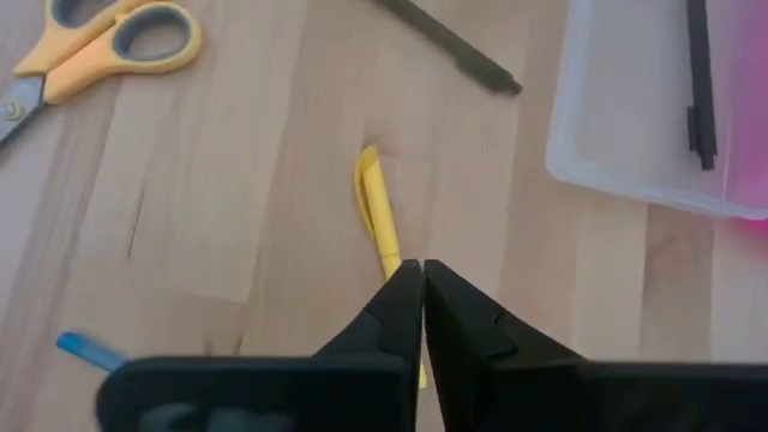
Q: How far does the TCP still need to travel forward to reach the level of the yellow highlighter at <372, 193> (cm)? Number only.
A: 11
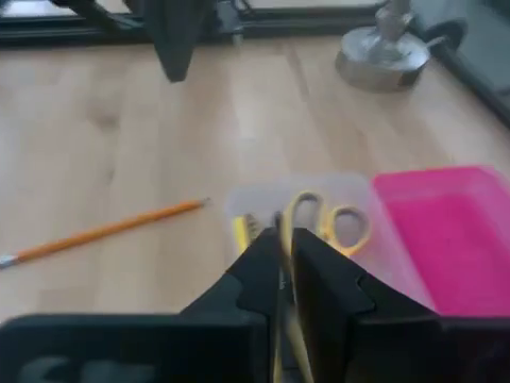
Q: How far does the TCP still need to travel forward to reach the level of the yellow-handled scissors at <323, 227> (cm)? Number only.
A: 17
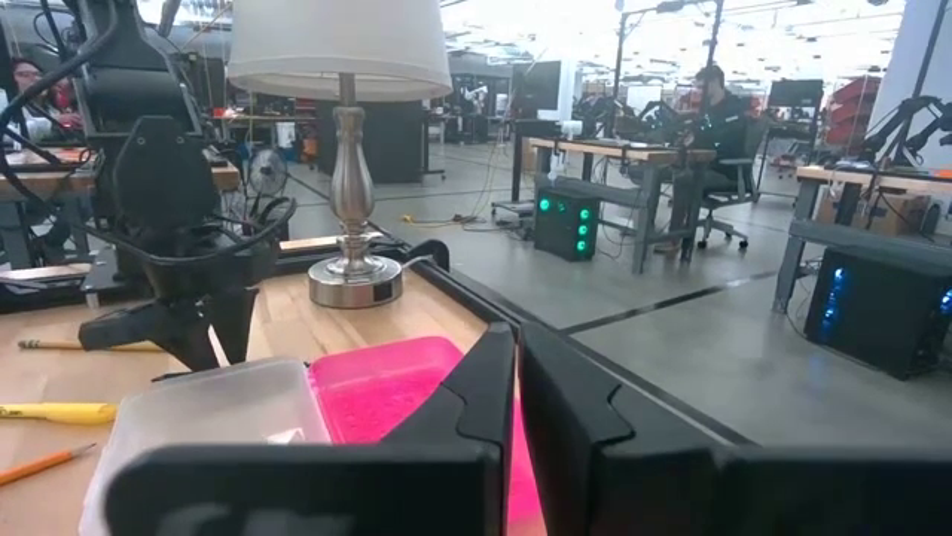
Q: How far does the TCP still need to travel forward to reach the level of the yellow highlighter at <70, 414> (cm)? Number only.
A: 22
